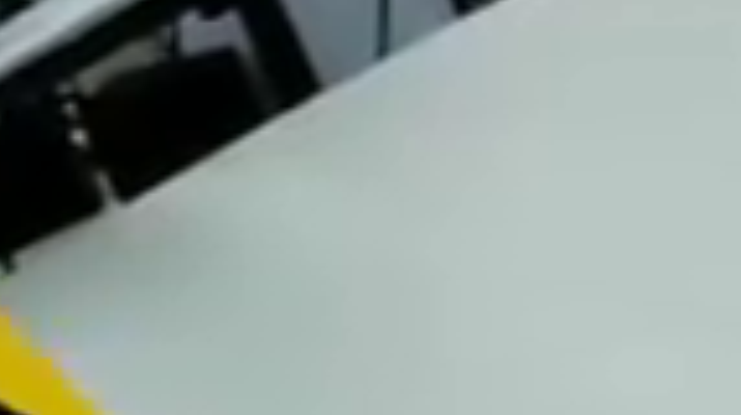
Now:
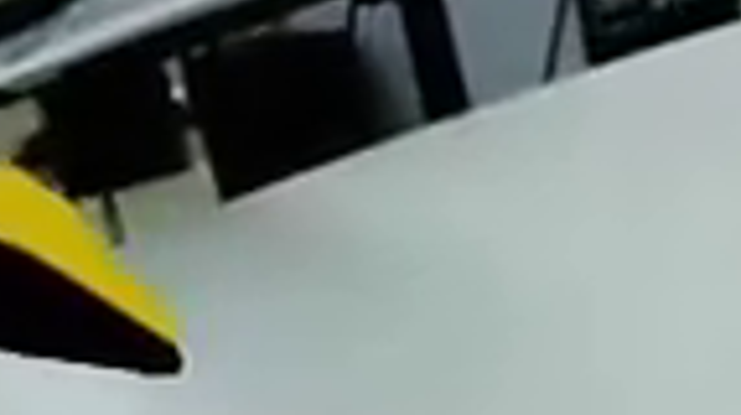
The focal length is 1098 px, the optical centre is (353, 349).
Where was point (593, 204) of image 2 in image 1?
[416, 160]
